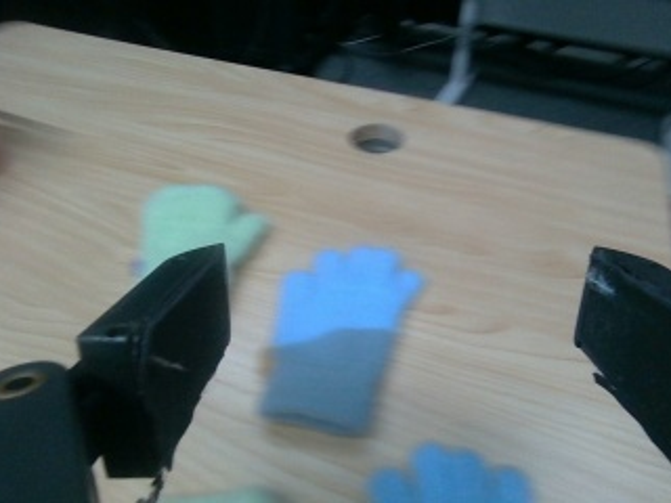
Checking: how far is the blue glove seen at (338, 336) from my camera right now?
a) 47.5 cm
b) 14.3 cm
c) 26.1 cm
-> c
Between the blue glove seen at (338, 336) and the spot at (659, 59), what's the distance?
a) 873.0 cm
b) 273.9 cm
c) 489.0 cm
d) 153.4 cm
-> d
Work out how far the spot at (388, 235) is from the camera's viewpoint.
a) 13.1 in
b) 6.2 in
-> a
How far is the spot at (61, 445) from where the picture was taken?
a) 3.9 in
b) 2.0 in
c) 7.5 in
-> b
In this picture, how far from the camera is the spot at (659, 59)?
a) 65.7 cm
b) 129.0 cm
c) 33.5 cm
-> b
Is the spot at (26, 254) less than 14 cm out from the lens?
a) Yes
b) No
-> b
